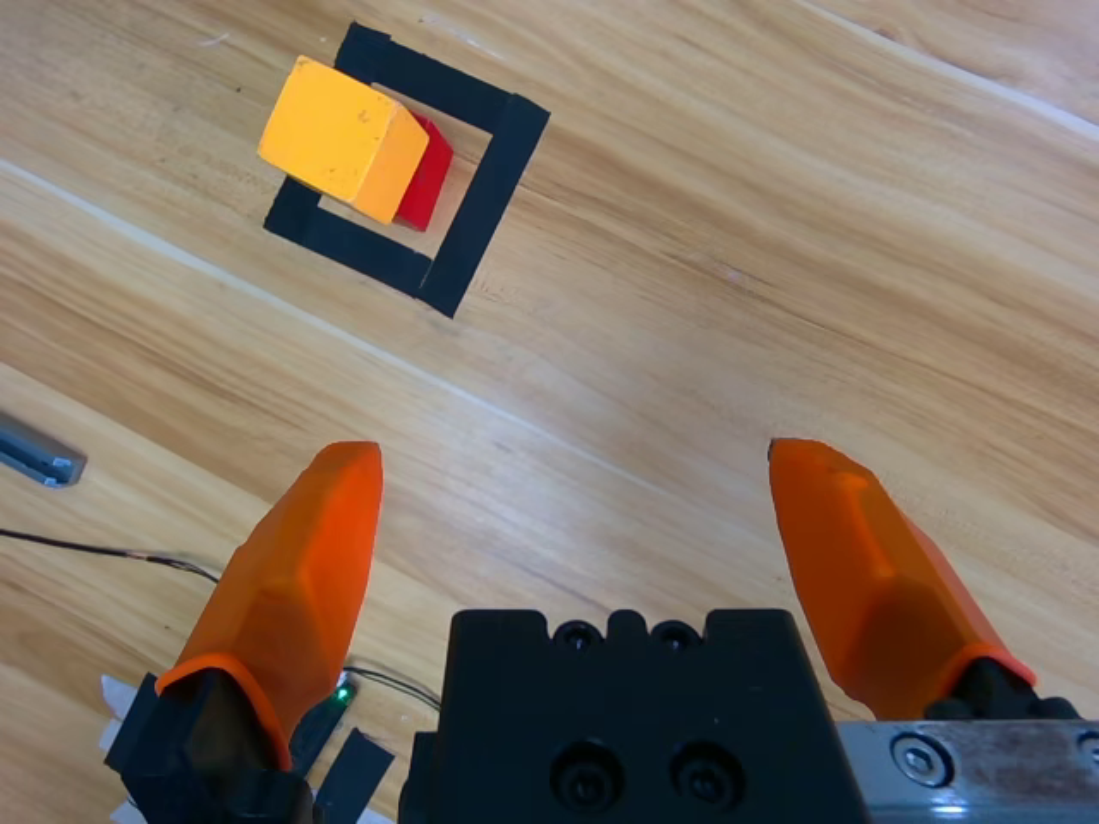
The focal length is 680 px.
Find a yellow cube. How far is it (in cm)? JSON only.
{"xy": [337, 136], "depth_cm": 23.1}
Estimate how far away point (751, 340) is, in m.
0.300
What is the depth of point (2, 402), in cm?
33.7
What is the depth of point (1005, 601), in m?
0.296
